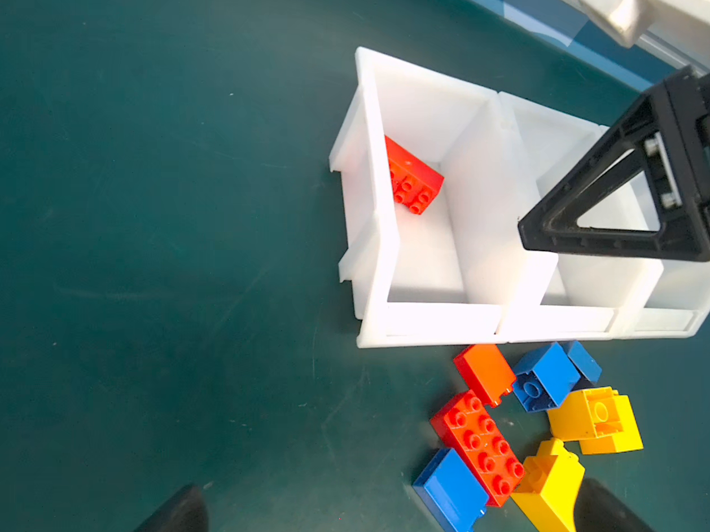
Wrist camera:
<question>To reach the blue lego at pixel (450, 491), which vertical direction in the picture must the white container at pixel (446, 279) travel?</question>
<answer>down</answer>
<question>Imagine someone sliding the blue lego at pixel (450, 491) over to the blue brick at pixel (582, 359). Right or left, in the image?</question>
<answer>right</answer>
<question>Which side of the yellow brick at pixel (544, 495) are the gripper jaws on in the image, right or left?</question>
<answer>left</answer>
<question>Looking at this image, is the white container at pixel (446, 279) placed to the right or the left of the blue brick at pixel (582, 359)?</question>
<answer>left</answer>
